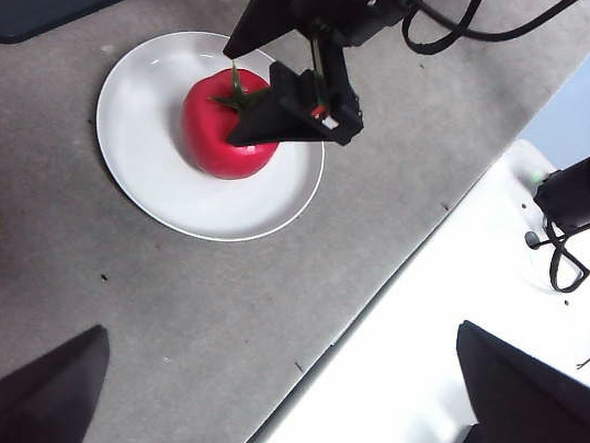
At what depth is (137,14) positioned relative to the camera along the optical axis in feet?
1.403

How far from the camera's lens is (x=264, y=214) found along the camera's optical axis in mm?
408

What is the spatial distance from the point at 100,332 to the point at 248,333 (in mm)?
265

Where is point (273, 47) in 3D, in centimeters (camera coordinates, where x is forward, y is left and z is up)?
(47.4, 2.0, 16.6)

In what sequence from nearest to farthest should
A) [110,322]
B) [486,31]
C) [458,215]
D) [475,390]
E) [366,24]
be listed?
[475,390], [366,24], [110,322], [458,215], [486,31]

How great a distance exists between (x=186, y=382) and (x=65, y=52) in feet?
0.893

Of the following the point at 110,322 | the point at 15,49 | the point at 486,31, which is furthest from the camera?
the point at 486,31

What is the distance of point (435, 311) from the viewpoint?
44.9 centimetres

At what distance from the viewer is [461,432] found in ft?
1.379

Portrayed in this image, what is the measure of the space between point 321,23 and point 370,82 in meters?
0.215

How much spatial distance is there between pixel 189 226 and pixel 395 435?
0.230m

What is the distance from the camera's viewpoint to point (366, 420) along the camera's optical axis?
1.284ft

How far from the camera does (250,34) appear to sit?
1.082 feet

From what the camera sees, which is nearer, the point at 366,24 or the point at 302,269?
the point at 366,24

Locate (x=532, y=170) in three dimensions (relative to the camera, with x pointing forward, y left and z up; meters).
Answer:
(0.557, -0.262, 0.056)

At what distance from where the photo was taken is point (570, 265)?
1.741 ft

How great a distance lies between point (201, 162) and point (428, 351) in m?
0.249

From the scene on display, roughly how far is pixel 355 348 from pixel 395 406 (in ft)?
0.180

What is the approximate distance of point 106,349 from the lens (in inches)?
4.85

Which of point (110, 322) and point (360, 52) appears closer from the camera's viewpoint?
point (110, 322)

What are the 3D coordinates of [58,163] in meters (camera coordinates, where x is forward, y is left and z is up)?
(0.362, 0.173, 0.042)

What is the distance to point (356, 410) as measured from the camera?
391 mm

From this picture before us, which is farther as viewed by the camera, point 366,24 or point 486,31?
point 486,31
